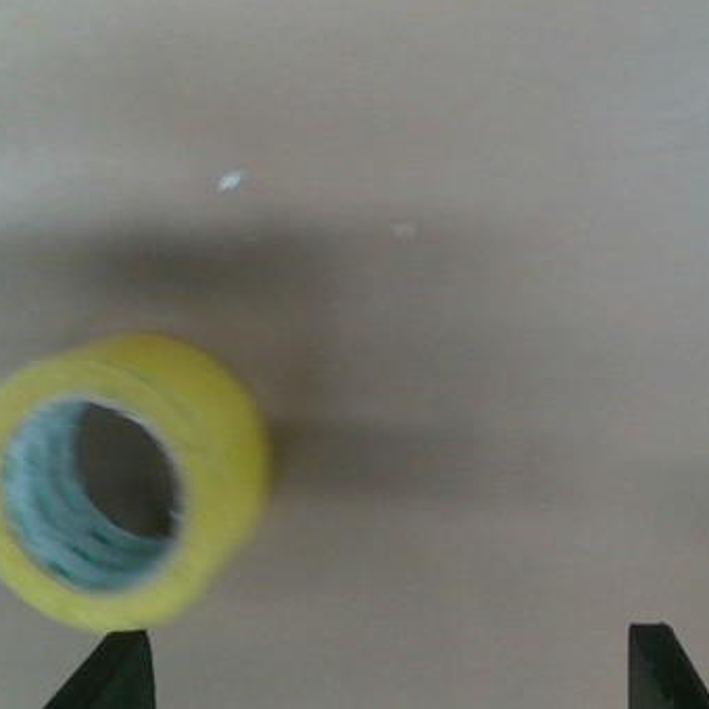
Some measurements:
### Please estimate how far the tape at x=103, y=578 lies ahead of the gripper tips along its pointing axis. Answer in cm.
~14.2 centimetres

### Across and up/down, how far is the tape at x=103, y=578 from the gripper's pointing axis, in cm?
left 12.0 centimetres / down 4.6 centimetres

